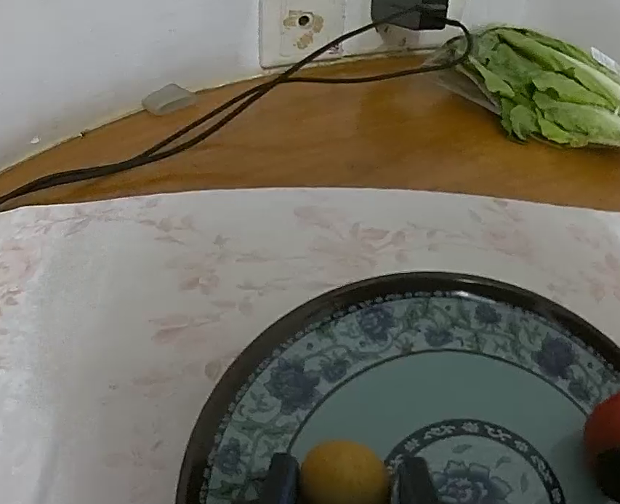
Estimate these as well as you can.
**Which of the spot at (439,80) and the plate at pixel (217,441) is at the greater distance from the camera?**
Probably the spot at (439,80).

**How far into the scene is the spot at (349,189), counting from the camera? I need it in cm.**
Approximately 24.8 centimetres.

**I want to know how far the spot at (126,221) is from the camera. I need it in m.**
The spot at (126,221) sits about 0.224 metres away.

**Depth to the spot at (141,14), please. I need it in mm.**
It's roughly 295 millimetres from the lens.

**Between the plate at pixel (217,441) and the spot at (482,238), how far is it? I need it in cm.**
approx 16.7 centimetres

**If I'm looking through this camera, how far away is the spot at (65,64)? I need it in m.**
Its depth is about 0.279 metres.

